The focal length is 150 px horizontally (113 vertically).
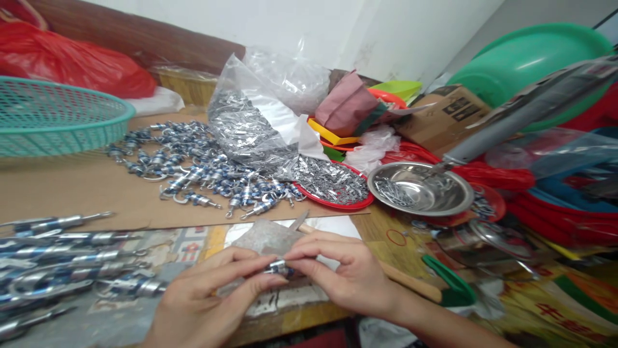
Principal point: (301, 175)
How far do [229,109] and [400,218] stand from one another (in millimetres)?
535

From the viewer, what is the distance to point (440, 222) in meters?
0.366

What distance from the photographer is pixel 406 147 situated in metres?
0.484

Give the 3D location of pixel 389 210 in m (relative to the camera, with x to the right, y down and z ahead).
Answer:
(0.225, 0.118, 0.391)

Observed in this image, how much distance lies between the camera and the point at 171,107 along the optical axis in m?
0.523

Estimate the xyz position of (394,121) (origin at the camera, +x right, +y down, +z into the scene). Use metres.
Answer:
(0.289, -0.222, 0.472)

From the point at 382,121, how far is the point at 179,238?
597mm

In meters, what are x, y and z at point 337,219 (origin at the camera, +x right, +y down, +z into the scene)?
(0.079, 0.125, 0.331)

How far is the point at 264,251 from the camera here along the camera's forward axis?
19.6 centimetres

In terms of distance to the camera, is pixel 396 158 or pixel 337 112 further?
pixel 396 158

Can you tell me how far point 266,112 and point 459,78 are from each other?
0.532 metres

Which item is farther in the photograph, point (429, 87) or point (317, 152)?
point (429, 87)

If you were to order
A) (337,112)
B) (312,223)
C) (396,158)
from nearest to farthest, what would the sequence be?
(312,223) < (337,112) < (396,158)

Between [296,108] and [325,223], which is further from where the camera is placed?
[296,108]

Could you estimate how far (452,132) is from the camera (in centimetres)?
39.3

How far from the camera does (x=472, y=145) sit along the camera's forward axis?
0.225 m

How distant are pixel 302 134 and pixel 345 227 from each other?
28.5 cm

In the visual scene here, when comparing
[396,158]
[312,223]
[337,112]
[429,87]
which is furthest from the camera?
[429,87]

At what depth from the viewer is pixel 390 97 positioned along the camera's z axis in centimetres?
42.3

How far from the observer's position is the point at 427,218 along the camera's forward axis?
14.54 inches

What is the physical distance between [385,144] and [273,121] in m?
0.343

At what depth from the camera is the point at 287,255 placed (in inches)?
6.09

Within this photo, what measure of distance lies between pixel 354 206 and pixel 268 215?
19.2cm
